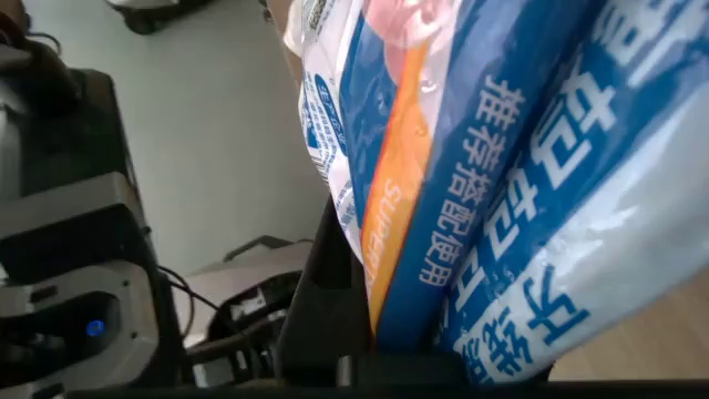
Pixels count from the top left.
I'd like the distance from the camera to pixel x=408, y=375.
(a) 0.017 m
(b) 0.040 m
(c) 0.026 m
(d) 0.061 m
d

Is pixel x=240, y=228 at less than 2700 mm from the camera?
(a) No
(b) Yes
b

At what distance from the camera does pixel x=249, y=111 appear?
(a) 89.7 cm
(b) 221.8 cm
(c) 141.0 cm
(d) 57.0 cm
c

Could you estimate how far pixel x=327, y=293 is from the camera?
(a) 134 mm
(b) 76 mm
b

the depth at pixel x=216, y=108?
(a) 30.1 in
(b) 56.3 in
b

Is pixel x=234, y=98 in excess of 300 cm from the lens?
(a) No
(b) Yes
a

